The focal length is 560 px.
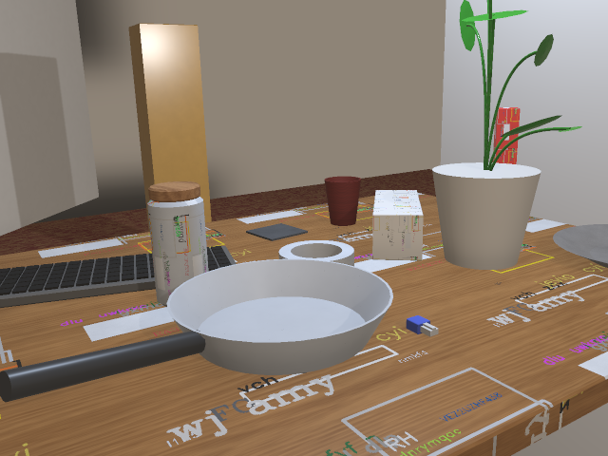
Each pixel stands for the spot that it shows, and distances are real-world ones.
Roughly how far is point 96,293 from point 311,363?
35.3 cm

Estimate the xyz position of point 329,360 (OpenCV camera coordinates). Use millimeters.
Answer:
(24, 124, 527)

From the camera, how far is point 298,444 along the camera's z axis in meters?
0.423

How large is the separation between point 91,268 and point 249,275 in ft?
0.819

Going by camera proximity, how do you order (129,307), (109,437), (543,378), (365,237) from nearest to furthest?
(109,437) → (543,378) → (129,307) → (365,237)

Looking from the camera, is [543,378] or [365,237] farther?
[365,237]

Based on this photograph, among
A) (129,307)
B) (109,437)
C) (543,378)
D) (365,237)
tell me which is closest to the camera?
(109,437)

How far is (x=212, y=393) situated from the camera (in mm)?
495

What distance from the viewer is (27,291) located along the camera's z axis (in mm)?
721

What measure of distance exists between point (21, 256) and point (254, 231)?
38.9 cm

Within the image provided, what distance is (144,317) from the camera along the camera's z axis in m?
0.663

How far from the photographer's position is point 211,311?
0.657 m

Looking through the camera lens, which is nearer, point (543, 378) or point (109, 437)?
point (109, 437)

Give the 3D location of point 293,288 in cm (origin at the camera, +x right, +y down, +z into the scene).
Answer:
(-1.4, 7.6, 70.7)

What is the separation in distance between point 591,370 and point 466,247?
0.296m

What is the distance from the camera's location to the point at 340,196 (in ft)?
3.406

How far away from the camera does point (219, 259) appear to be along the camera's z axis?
82.0 centimetres

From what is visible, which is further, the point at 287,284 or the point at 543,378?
the point at 287,284

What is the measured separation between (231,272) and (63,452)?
0.312 meters

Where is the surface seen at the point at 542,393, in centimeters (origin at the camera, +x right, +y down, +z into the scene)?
(20.5, 14.2, 48.1)

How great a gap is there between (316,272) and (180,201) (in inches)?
7.46

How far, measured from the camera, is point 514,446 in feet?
1.463

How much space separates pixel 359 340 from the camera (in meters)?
0.538
